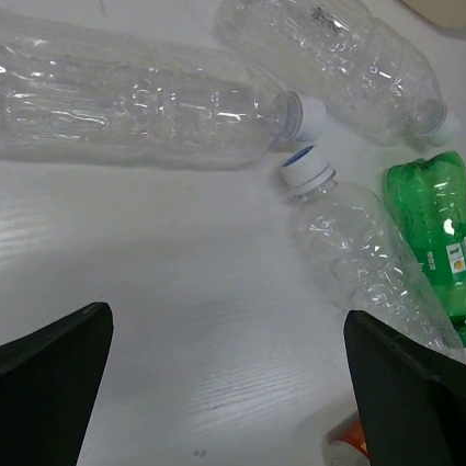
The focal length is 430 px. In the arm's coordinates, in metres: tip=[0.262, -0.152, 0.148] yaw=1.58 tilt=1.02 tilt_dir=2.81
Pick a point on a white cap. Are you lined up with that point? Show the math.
White cap: at (307, 169)
Going straight down, the gripper lands at: (132, 302)
Offset right in the picture ≈ 0.099 m
Offset up in the picture ≈ 0.085 m
Picture right, in the arm's axes = (cos(yaw), sin(yaw)) = (cos(1.58), sin(1.58)) = (-0.009, 1.000)
Picture up, in the arm's axes = (-sin(yaw), cos(yaw)) = (-1.000, -0.009)
Move = offset right × picture right + offset up × picture up = 0.099 × (-0.009, 1.000) + 0.085 × (-1.000, -0.009) = (-0.086, 0.098) m
New position = tip + move = (0.262, -0.152) + (-0.086, 0.098) = (0.176, -0.054) m
Distance to move = √((-0.086)² + 0.098²) = 0.130 m
Lined up (within 0.02 m)? 0.130 ≥ 0.02, so no
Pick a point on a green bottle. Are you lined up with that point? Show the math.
Green bottle: at (430, 207)
Going straight down, the gripper lands at: (132, 302)
Offset right in the picture ≈ 0.216 m
Offset up in the picture ≈ 0.071 m
Picture right, in the arm's axes = (cos(yaw), sin(yaw)) = (cos(1.58), sin(1.58)) = (-0.009, 1.000)
Picture up, in the arm's axes = (-sin(yaw), cos(yaw)) = (-1.000, -0.009)
Move = offset right × picture right + offset up × picture up = 0.216 × (-0.009, 1.000) + 0.071 × (-1.000, -0.009) = (-0.073, 0.215) m
New position = tip + move = (0.262, -0.152) + (-0.073, 0.215) = (0.189, 0.063) m
Distance to move = √((-0.073)² + 0.215²) = 0.227 m
Lined up (within 0.02 m)? 0.227 ≥ 0.02, so no
